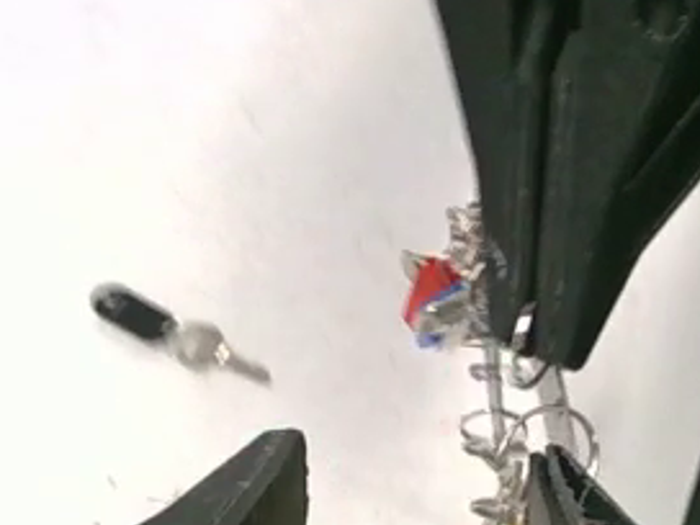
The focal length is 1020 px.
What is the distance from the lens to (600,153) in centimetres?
16.5

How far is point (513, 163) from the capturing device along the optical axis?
0.579ft

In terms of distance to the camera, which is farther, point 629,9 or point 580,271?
point 580,271

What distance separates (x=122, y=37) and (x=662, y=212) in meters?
0.496

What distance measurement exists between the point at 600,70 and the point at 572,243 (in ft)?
0.113

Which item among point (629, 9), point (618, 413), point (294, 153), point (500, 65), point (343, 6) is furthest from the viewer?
point (343, 6)

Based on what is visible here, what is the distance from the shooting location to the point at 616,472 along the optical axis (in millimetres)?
487

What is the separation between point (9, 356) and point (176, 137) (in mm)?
153

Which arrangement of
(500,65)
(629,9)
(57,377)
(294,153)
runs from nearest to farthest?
(629,9) < (500,65) < (57,377) < (294,153)

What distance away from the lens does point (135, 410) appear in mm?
529

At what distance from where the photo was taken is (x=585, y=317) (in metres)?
0.190

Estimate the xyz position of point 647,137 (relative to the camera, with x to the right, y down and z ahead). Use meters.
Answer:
(0.051, -0.021, 0.170)

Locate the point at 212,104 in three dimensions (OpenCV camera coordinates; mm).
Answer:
(-78, -91, 605)

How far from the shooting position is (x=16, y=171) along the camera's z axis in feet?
1.967

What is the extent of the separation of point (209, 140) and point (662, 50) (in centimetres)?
46.5

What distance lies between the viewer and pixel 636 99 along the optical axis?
157mm

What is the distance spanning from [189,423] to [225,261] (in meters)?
0.092

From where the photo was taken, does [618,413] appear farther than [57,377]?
No

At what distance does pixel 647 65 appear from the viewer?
15.1cm

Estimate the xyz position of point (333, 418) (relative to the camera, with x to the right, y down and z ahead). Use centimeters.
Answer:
(-0.8, 8.0, 51.5)

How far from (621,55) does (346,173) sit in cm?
42.6

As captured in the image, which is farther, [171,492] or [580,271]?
[171,492]

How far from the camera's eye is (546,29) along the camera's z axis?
0.536 feet
